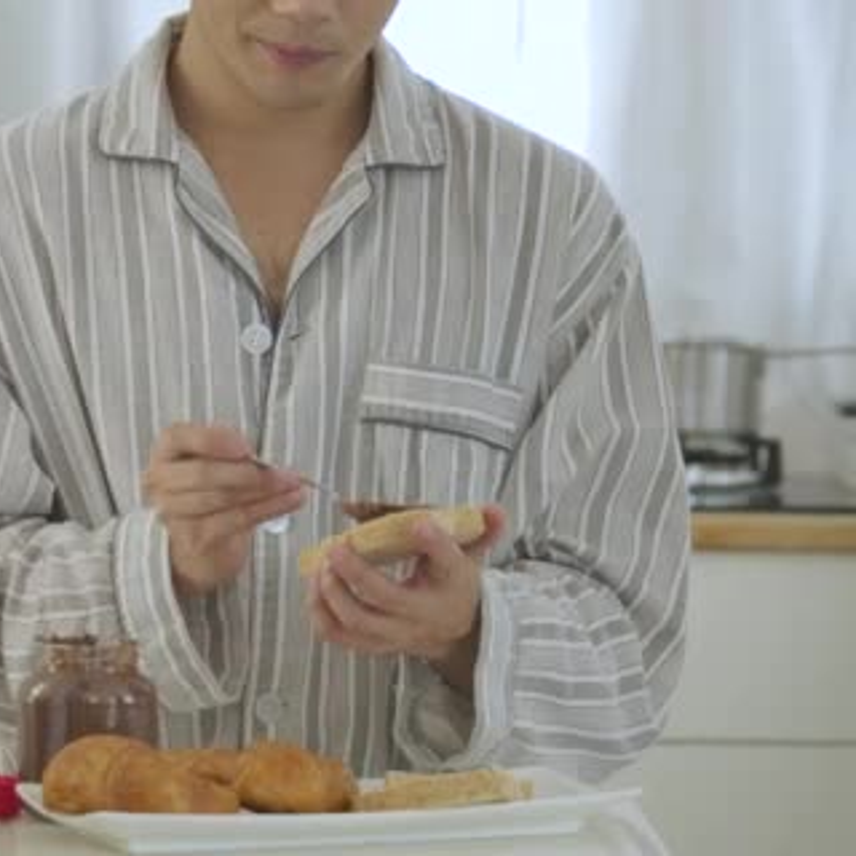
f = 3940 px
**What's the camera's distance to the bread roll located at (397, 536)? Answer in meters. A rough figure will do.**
Depth: 2.6 m.

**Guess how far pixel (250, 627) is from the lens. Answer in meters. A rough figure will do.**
It's 2.9 m away.

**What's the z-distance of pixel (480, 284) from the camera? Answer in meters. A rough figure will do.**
The camera is 3.0 m from pixel (480, 284).

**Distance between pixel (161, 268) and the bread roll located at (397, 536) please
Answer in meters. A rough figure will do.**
approx 0.5 m

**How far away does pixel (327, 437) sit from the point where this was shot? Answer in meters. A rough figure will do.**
It's roughly 3.0 m from the lens.

